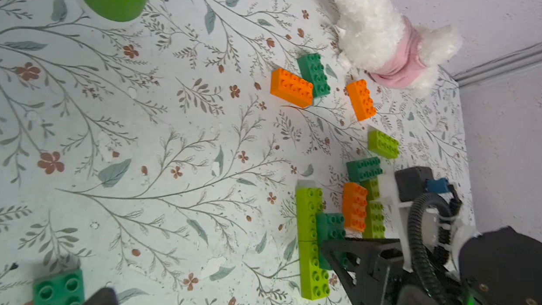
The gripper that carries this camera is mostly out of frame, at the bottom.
fingertips—the orange lego brick located at 289,86 distance?
a) 86 cm
b) 33 cm
c) 53 cm
d) 21 cm
b
